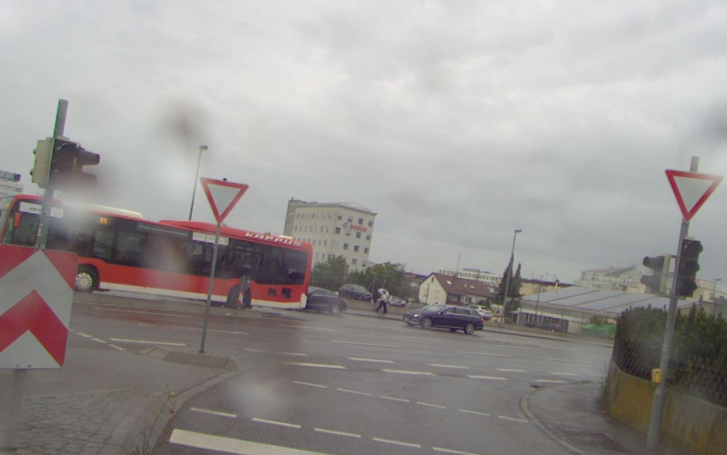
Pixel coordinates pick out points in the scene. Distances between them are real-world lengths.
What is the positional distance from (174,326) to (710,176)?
8.42m

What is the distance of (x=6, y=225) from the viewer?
851 inches

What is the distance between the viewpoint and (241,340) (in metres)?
16.5

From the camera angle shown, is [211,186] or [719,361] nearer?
[719,361]

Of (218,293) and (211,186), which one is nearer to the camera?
(211,186)

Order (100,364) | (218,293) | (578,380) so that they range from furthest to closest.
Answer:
(218,293)
(578,380)
(100,364)

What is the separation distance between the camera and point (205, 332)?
17.1 m

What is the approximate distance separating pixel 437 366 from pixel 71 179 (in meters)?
12.0

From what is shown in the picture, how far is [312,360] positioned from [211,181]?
502cm

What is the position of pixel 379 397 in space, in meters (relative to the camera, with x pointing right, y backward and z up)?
(0.26, -10.58, -2.67)

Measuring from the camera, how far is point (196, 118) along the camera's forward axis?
441 inches

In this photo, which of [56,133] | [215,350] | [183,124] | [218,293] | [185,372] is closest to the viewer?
[56,133]

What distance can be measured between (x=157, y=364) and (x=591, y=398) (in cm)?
1077

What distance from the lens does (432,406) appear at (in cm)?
1082

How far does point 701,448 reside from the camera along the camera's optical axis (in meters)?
8.97

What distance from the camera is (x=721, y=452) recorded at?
8.46m

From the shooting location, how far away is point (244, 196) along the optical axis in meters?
11.5

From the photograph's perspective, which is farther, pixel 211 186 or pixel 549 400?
pixel 549 400

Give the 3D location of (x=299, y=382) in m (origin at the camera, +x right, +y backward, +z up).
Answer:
(-1.05, -10.67, -2.45)

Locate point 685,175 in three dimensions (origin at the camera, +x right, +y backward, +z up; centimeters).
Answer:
(480, -978, 74)

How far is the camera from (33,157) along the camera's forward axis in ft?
28.0

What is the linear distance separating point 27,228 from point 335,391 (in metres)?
15.5

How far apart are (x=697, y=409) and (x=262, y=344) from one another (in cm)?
1015
